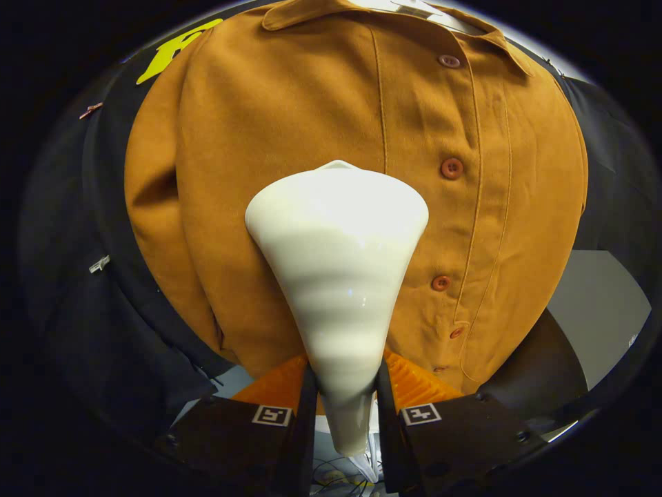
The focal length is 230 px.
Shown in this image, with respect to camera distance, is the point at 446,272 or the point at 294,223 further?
the point at 446,272

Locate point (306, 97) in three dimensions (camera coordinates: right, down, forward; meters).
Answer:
(-0.016, -0.097, 0.099)

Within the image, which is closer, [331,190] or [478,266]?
[331,190]

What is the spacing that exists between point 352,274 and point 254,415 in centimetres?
8.7

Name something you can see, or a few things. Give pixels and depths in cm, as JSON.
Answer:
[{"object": "white garment steamer", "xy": [337, 276], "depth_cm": 11.0}, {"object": "brown button-up shirt", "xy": [287, 117], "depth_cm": 10.4}]

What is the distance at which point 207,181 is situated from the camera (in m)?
0.115

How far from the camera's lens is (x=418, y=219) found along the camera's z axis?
12.5 cm

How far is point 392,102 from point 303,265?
117mm

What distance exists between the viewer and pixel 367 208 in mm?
114

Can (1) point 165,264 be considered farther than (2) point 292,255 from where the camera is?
Yes

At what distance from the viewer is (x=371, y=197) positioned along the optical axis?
115 mm

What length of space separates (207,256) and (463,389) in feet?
1.319

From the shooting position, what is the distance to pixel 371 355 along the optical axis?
108mm

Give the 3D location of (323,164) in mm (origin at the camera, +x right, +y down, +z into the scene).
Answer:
(-5, -54, 120)

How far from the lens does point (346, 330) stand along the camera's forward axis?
10.8cm

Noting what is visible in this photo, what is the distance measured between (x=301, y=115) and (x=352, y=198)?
0.205 feet

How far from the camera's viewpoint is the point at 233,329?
16.2 cm

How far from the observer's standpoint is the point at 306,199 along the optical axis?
114 mm
